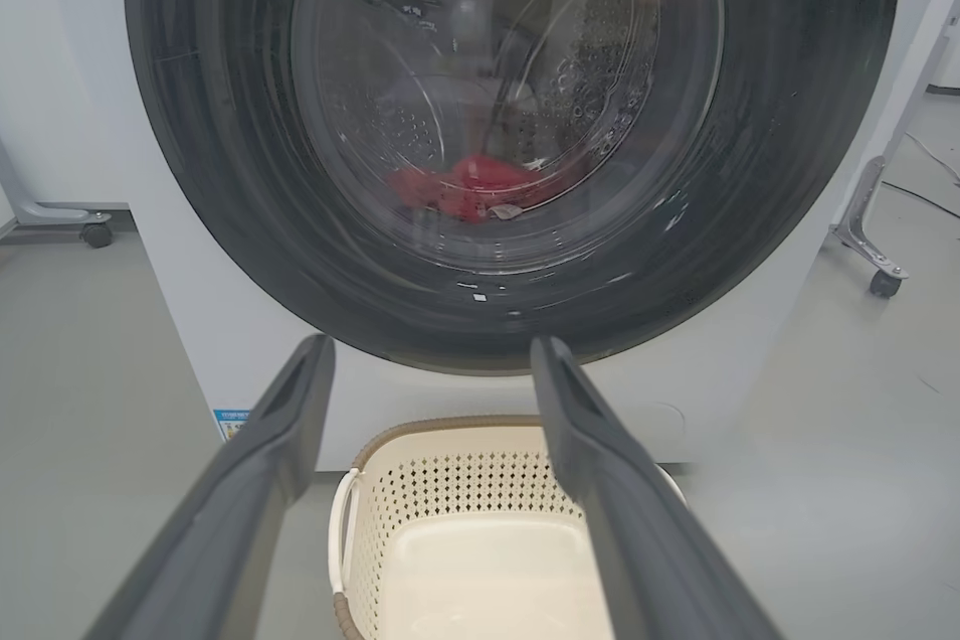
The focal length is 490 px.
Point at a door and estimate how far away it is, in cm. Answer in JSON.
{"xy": [220, 168], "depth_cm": 33.9}
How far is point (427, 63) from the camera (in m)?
0.371
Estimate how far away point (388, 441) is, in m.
0.464
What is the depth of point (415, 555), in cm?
47.2
